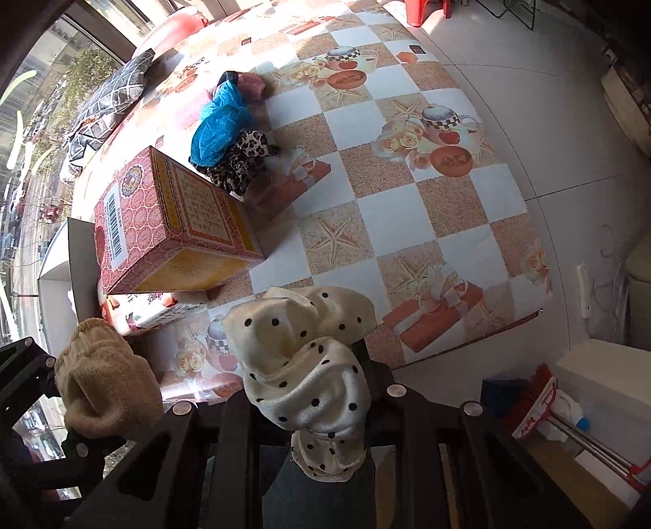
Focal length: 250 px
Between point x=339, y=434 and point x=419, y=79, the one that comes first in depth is point x=339, y=434.
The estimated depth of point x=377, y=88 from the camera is 249 millimetres.
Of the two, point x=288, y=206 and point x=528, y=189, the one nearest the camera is point x=288, y=206.
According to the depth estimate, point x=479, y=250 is 224 millimetres from the camera.
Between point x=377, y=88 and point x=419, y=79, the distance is 63 millimetres.
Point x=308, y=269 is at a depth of 252 millimetres.
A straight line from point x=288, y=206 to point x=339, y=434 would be 234 millimetres long.
